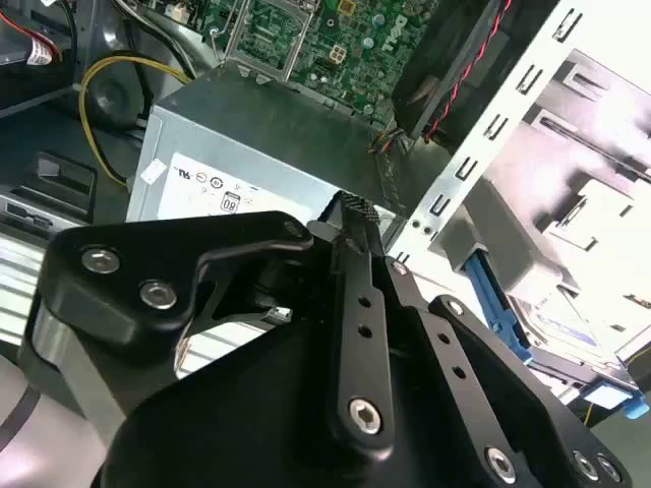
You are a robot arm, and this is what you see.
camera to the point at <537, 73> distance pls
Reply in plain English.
About 16.4 centimeters from the camera.
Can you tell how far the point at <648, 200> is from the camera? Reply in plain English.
About 37.0 centimeters.
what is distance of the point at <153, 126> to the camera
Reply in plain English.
It's 19.9 centimeters away.
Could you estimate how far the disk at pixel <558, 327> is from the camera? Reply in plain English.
Estimated at 30.8 centimeters.
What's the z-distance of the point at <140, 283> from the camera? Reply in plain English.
I'd estimate 7.3 centimeters.
